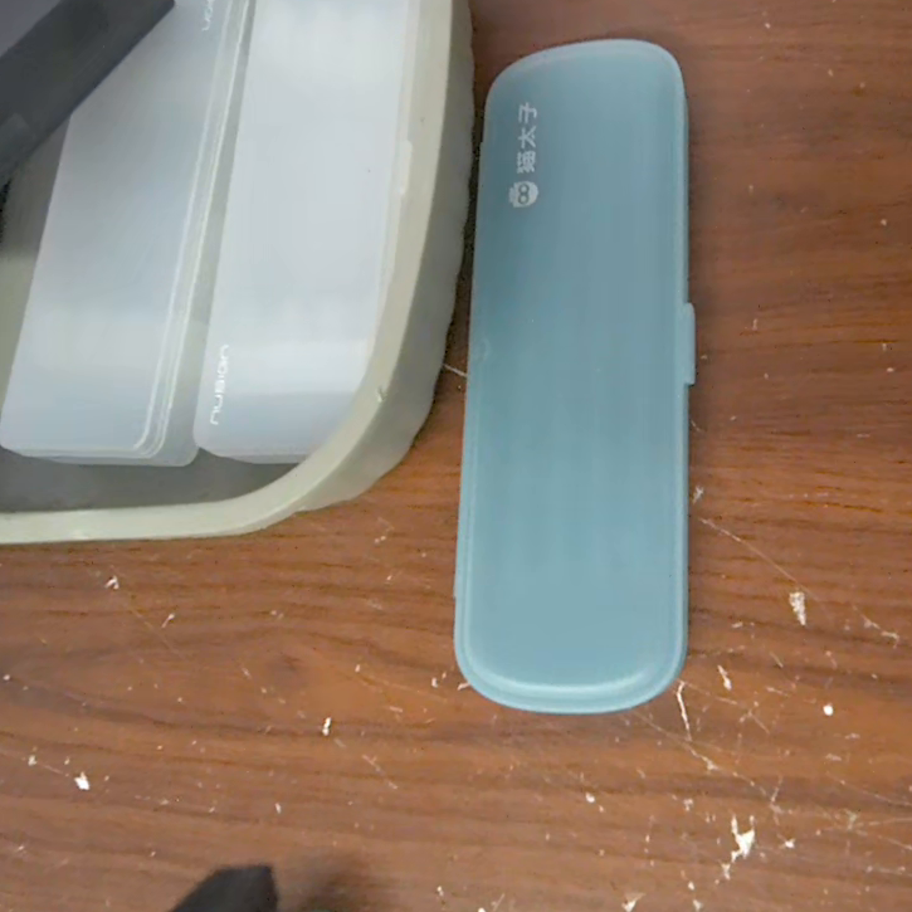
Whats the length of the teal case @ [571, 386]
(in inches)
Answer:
8.6
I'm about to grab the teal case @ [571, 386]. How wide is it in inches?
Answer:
3.0
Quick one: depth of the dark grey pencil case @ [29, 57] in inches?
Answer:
12.8
